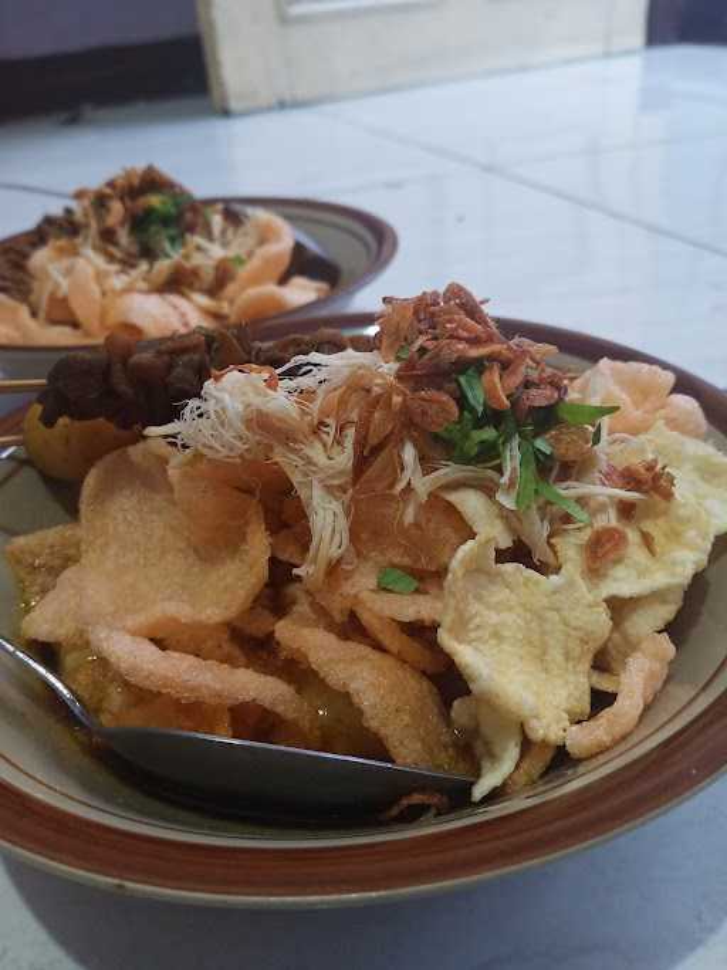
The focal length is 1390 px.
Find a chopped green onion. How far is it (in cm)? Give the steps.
Position in the image: (527, 476)
Edges: (524, 510), (527, 440)
Span in the image = √((527 − 524)² + (510 − 440)²) = 70 px
Actual span ≈ 1.8 cm
Distance from the camera = focal length × actual span ÷ span in the image = 1390 × 1.8 ÷ 70 = 35.7 cm
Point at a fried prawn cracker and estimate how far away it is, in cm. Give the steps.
Position in the image: (200, 678)
Edges: (90, 641), (314, 717)
Span in the image = √((314 − 90)² + (717 − 641)²) = 237 px
Actual span ≈ 5.9 cm
Distance from the camera = focal length × actual span ÷ span in the image = 1390 × 5.9 ÷ 237 = 34.6 cm
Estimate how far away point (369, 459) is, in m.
0.364
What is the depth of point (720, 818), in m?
0.342
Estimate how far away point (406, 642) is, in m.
0.351
